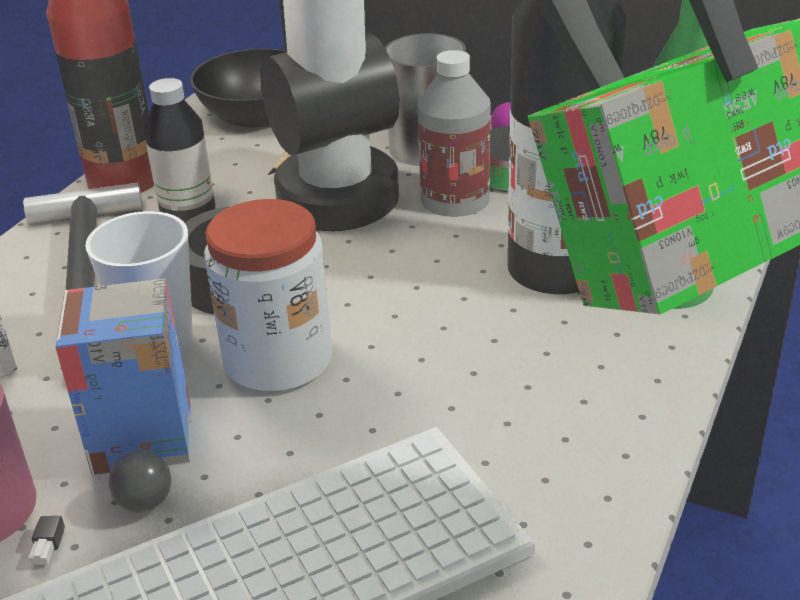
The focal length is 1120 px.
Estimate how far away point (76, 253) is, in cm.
100.4
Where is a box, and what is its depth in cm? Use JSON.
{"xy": [124, 372], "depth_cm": 76.0}
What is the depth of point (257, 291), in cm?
81.3
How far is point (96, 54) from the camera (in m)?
1.044
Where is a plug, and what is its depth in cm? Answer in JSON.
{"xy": [46, 539], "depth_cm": 74.6}
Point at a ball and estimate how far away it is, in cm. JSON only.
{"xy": [139, 481], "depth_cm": 75.2}
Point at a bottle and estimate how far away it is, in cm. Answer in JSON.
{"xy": [177, 153], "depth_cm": 104.3}
